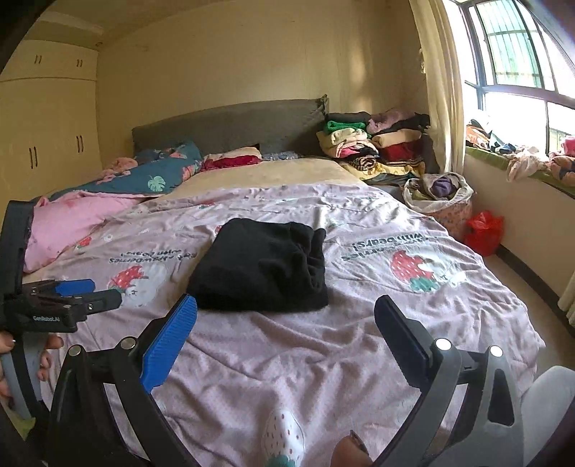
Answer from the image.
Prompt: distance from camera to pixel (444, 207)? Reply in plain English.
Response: Around 1.162 metres.

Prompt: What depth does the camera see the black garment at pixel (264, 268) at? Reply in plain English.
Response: 0.307 metres.

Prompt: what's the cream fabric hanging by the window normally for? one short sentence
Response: It's a curtain, used to block light and give privacy.

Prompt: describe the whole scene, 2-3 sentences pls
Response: A bedroom with a large bed covered in a pale mauve spread printed with strawberries and text, and a black garment lying in the middle. Folded clothes are stacked near the headboard, with a full basket and something red on the right by the window. Black gripper arms with blue pads reach in from the bottom and left.

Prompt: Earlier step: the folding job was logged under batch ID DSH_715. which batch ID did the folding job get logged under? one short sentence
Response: The folding job was logged under batch ID DSH_715.

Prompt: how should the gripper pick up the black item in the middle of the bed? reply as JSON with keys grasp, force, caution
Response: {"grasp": "pinch a raised fold or edge from above", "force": "light but firm enough to stop slipping", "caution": "avoid pinching the bedspread underneath"}

